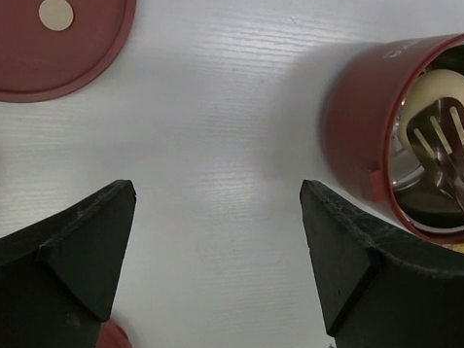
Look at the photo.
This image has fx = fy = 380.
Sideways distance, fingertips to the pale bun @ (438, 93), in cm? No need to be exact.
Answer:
right: 14
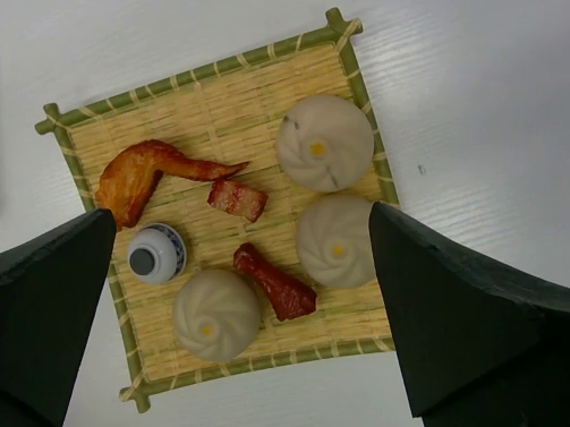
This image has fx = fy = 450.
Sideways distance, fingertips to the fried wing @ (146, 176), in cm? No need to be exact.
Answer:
left: 7
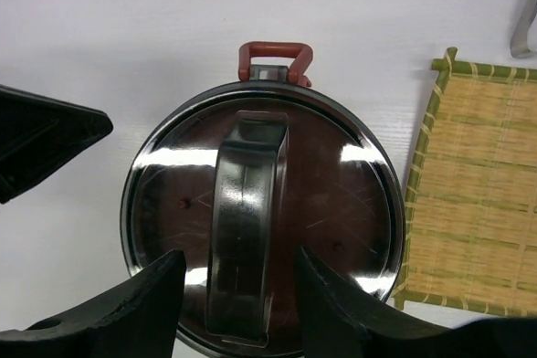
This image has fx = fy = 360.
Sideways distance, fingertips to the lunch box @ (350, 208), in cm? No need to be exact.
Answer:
right: 5
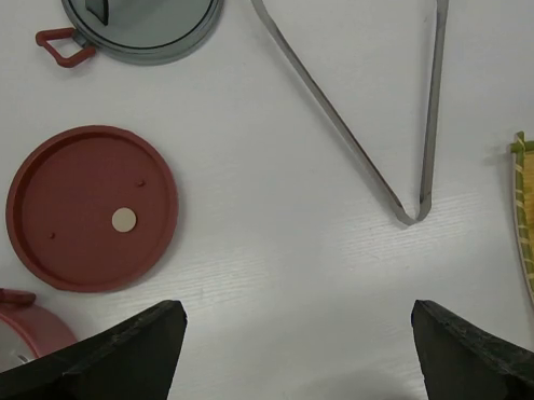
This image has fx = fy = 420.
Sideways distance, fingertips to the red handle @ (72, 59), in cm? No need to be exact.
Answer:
left: 20
